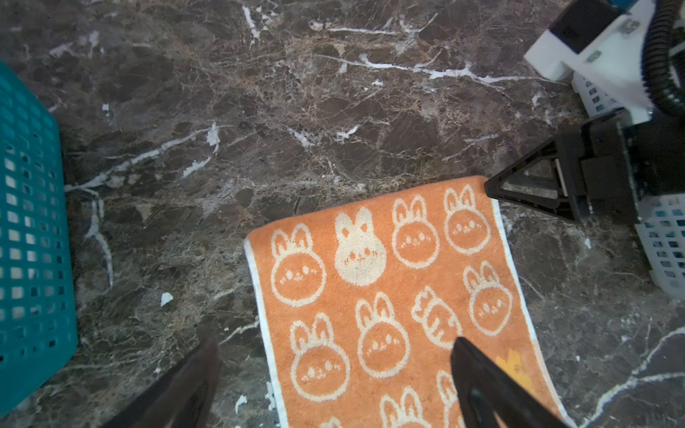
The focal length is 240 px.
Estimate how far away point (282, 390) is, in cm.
19.9
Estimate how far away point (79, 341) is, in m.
0.188
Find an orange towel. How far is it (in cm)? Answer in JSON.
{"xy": [386, 275], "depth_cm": 23.0}
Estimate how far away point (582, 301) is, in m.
0.264
